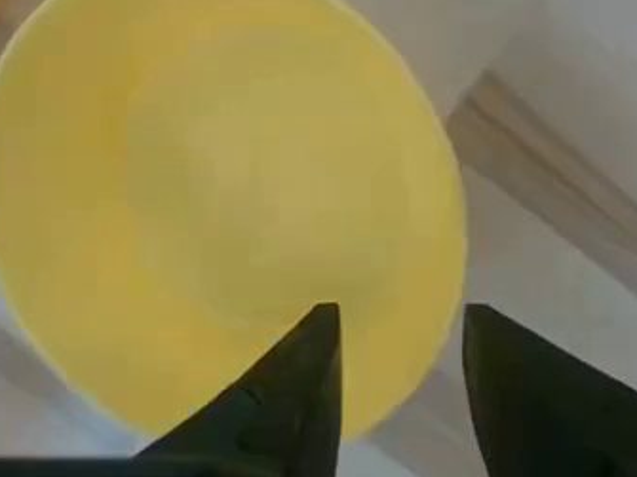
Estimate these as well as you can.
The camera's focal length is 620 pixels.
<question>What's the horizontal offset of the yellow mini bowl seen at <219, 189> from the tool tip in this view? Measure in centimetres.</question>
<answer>4.4 to the left</answer>
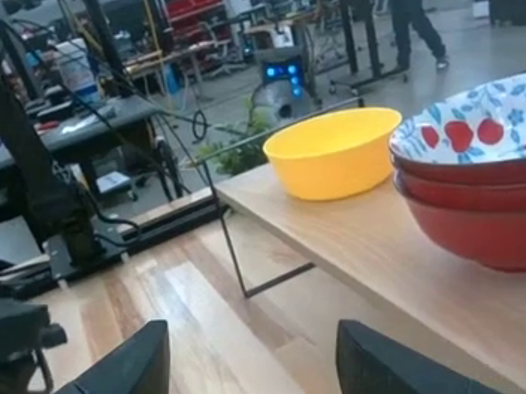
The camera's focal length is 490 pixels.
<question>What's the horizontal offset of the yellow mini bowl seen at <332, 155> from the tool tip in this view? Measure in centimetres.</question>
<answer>8.8 to the right</answer>
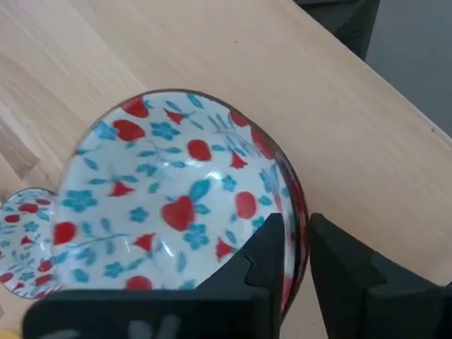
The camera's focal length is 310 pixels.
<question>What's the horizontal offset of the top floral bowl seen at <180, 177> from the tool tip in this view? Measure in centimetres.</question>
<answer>5.9 to the left</answer>
